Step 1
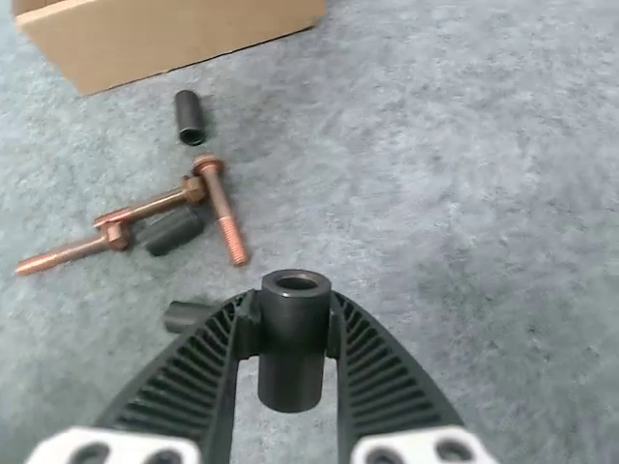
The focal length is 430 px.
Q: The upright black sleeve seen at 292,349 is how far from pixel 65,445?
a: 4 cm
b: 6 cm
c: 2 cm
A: b
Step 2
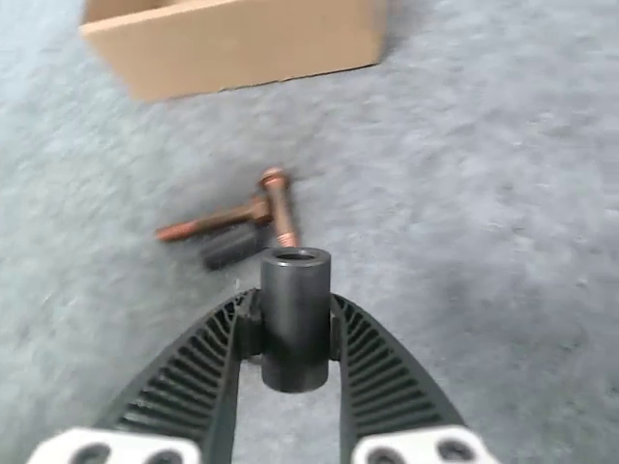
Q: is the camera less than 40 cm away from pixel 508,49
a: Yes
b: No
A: a
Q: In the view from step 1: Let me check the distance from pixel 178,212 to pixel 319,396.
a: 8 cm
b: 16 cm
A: b
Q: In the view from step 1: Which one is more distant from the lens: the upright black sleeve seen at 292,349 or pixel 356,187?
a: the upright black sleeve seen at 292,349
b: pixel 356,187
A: b
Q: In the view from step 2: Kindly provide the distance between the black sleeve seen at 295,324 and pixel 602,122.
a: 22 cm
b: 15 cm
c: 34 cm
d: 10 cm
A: a
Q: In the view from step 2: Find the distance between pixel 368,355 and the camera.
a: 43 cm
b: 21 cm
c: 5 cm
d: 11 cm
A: d
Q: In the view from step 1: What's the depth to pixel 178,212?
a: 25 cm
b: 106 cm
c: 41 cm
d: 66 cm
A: a
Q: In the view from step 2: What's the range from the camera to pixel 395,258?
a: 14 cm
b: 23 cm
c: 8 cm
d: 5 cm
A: b
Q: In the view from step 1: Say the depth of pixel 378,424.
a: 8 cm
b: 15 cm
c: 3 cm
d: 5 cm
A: a
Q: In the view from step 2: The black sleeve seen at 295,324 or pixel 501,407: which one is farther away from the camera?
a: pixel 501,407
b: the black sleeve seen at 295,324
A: a
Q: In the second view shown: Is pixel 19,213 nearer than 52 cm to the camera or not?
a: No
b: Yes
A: b
